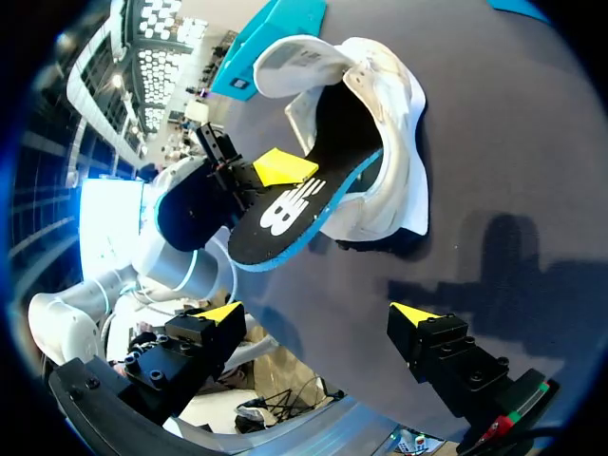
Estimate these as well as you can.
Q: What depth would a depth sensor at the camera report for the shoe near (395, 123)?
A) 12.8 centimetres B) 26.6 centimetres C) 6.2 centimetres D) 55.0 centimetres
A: A)
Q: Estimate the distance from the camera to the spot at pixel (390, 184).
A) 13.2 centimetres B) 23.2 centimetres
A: A)
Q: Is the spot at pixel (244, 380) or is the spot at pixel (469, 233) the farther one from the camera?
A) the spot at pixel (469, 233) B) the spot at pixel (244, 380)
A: B)
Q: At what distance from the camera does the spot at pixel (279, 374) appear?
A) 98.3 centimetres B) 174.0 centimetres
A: B)
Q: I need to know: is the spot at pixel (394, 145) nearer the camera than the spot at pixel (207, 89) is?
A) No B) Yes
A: B)
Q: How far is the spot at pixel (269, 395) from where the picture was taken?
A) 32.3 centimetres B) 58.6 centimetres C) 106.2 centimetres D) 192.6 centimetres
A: D)
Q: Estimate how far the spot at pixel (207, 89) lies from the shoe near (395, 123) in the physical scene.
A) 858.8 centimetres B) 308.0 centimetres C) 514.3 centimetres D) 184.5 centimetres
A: A)
